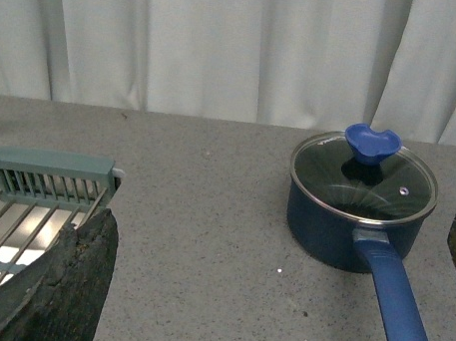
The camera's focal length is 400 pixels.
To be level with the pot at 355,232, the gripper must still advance 0.22 meters.
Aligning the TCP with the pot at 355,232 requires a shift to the right.
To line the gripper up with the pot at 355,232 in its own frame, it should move 0.10 meters right and 0.20 meters down.
